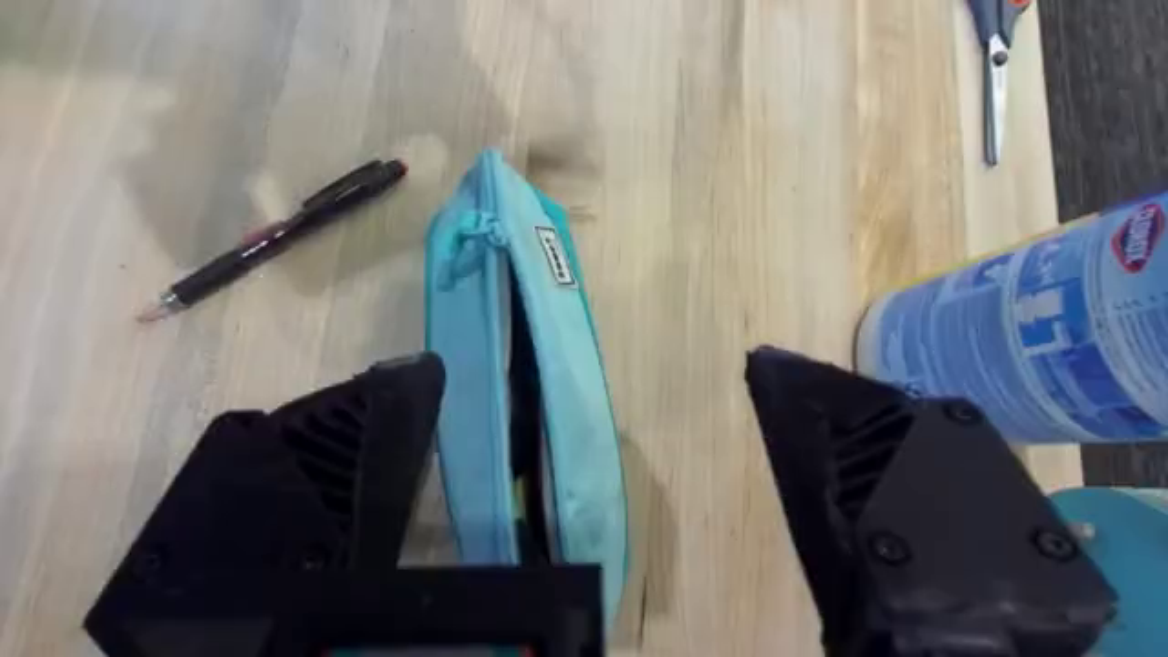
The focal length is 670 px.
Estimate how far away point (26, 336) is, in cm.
30.3
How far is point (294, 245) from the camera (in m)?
0.344
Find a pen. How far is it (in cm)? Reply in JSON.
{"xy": [375, 176], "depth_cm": 35.6}
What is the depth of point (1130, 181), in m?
1.838
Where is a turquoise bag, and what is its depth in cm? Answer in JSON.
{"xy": [530, 449], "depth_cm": 29.0}
